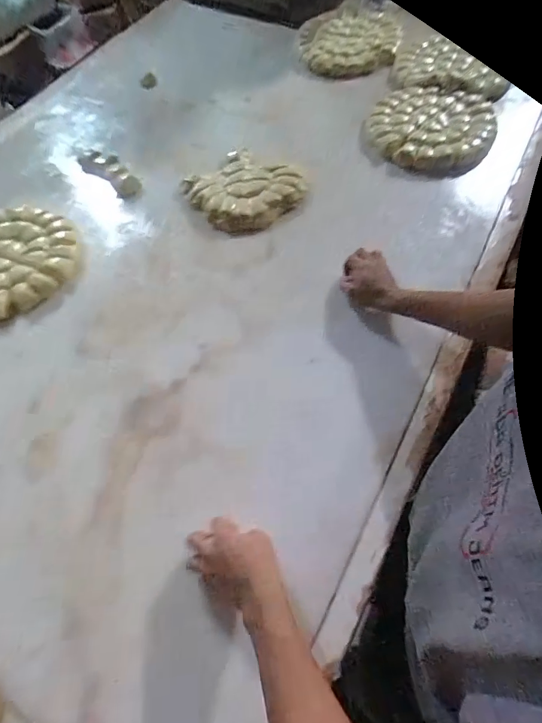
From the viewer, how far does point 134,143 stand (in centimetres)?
107.3

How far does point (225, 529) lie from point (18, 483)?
0.971 ft

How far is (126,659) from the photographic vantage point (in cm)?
49.3

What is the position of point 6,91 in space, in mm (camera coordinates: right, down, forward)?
(-1276, -1302, 1999)

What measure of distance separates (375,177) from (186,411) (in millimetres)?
606

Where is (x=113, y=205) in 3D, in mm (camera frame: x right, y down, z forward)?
(-365, -361, 961)

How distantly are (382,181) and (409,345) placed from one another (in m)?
0.401

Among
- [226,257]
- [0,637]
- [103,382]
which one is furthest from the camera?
[226,257]

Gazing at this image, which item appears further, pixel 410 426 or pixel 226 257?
pixel 226 257

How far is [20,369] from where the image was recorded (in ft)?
2.177

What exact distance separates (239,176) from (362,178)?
25.0 centimetres

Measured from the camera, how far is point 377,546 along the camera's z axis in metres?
0.527

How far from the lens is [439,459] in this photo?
19.47 inches

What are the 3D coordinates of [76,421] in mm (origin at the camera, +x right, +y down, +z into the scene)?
(-286, 88, 608)

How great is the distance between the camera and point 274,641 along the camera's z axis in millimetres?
379

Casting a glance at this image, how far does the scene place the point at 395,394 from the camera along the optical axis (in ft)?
2.087

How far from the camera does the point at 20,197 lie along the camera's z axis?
98.3cm

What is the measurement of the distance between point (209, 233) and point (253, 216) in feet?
0.300

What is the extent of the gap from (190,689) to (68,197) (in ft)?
3.294

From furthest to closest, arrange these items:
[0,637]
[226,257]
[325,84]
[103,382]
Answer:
[325,84] > [226,257] > [103,382] > [0,637]

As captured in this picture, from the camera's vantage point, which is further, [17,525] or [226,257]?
[226,257]

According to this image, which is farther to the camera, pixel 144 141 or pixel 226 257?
pixel 144 141

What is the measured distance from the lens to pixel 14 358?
672mm
